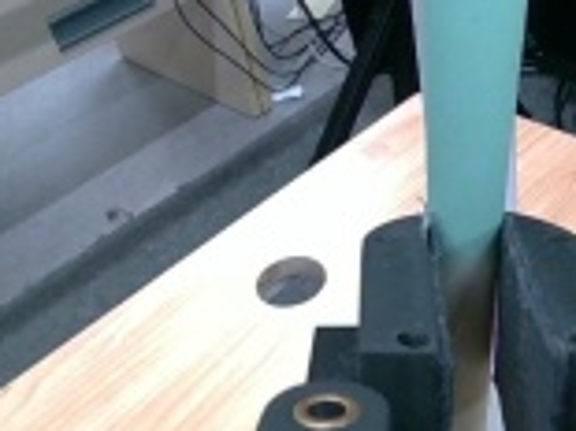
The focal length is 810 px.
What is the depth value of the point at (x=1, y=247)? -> 173 centimeters
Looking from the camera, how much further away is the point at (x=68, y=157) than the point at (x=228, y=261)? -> 135 centimeters
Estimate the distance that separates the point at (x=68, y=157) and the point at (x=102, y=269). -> 45 centimeters
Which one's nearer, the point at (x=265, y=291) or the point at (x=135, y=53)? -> The point at (x=265, y=291)
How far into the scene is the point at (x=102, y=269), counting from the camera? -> 161 centimeters
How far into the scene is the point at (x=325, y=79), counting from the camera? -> 202 centimeters
